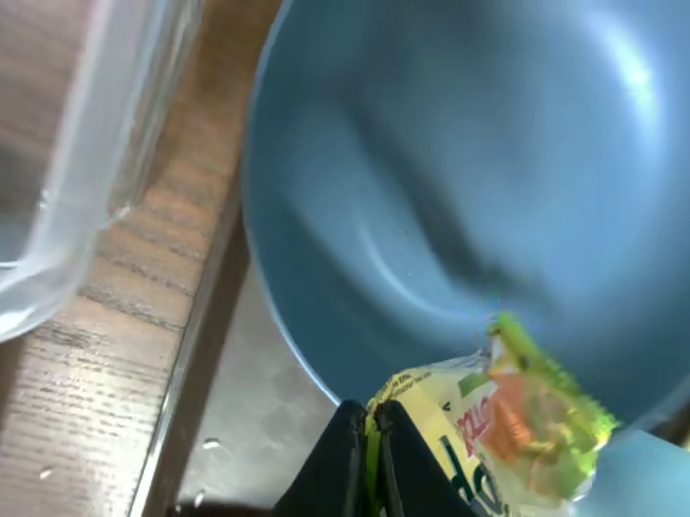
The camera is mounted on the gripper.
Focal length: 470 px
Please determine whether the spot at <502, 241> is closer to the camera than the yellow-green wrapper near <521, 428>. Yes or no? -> No.
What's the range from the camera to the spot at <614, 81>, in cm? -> 19.2 cm.
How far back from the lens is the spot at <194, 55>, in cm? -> 16.8 cm.
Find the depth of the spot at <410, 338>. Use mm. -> 189 mm.
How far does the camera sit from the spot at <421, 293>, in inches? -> 7.7 in.
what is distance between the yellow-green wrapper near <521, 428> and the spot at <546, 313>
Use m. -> 0.112 m.
